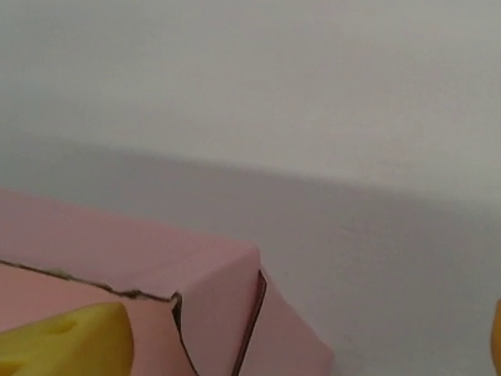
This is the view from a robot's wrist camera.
Distance from the claw tips to the paper box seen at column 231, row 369 is estimated at 3.3 cm.
